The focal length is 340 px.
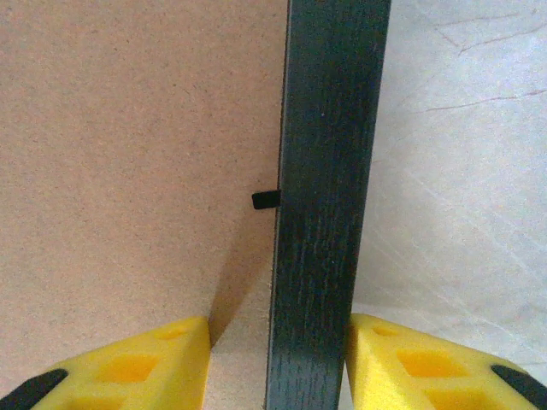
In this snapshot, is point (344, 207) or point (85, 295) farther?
point (85, 295)

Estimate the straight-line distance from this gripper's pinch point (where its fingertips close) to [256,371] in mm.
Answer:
36

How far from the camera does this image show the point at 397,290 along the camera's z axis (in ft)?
0.326

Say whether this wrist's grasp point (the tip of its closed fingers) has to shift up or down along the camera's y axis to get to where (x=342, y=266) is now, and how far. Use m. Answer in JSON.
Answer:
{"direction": "up", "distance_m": 0.021}

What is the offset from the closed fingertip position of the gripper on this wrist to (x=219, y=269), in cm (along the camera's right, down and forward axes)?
(-1.8, -1.4, 1.8)

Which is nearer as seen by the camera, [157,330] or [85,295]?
[157,330]

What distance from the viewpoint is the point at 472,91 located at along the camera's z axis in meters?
0.082

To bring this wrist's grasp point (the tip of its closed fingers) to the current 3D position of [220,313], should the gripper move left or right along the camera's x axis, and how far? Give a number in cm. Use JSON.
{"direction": "left", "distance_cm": 1.8}

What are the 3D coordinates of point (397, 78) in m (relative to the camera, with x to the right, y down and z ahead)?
(0.033, -0.033, 0.085)

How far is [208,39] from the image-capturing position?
93 mm

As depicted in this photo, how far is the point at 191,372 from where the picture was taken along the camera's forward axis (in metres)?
0.073

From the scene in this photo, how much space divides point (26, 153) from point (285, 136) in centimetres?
9.9

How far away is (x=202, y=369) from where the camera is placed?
8.5 cm

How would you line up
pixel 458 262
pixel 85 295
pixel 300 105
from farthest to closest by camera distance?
1. pixel 85 295
2. pixel 458 262
3. pixel 300 105

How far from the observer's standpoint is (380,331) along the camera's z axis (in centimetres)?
7.9

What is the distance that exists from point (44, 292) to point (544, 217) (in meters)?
0.170

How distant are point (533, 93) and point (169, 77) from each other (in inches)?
3.75

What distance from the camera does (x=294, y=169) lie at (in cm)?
7.6

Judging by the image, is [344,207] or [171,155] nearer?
[344,207]

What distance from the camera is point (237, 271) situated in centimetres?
11.0

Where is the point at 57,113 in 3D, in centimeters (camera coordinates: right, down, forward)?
(-7.0, -3.1, 11.0)

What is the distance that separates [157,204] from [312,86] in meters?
0.065

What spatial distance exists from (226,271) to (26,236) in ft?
0.265

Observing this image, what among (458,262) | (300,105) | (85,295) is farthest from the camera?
(85,295)

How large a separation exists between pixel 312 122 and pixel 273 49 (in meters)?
0.030

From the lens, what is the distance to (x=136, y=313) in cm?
12.4

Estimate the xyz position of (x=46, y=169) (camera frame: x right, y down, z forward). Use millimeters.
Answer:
(-78, -13, 117)
